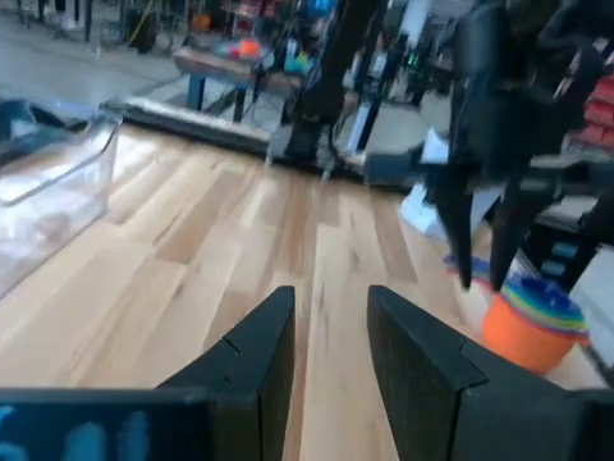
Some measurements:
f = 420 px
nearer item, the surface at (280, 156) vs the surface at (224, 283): The surface at (224, 283)
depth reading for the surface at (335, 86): 67.9 centimetres
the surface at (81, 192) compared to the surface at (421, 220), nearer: The surface at (81, 192)
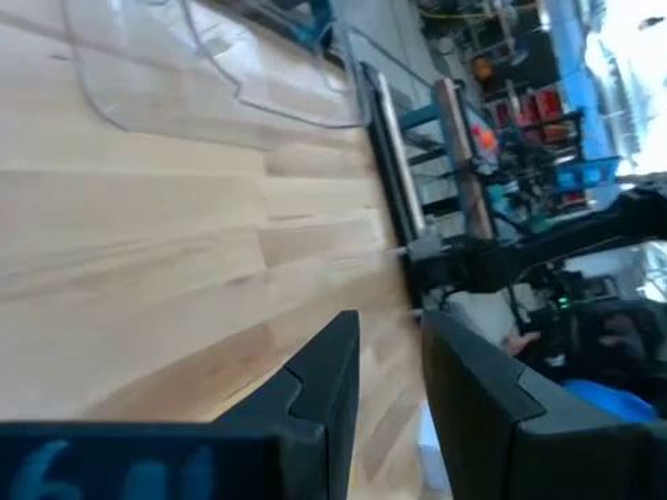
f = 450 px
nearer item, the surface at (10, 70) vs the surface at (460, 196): The surface at (10, 70)
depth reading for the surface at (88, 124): 30.2 centimetres
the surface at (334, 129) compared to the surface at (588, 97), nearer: The surface at (334, 129)
